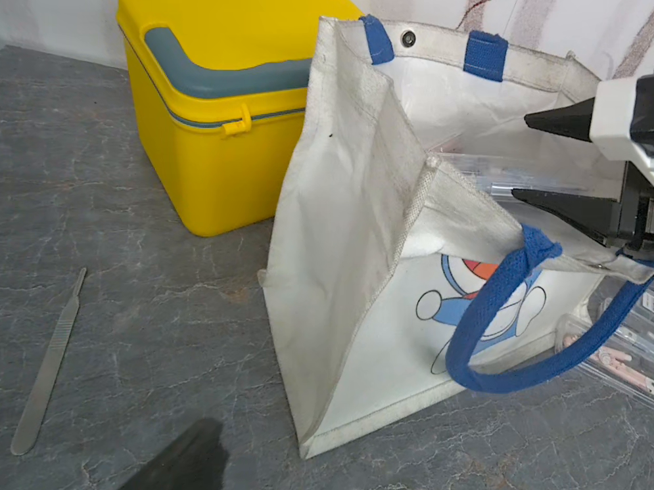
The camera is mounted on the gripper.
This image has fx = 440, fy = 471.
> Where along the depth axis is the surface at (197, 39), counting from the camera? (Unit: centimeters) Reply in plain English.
The surface at (197, 39) lies at roughly 35 cm from the camera.
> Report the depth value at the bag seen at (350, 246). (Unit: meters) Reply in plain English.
The estimated depth of the bag seen at (350, 246) from the camera is 0.28 m.
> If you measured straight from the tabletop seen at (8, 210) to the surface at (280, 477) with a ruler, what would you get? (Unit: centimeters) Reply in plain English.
In the real scene, the tabletop seen at (8, 210) and the surface at (280, 477) are separated by 29 cm, point to point.
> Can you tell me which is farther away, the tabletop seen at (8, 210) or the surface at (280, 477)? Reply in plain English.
For the tabletop seen at (8, 210) versus the surface at (280, 477), the deeper object is the tabletop seen at (8, 210).
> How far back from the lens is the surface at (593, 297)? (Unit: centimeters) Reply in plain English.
From where the picture was taken, the surface at (593, 297) is about 45 cm away.
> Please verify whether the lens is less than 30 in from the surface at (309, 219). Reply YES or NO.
YES
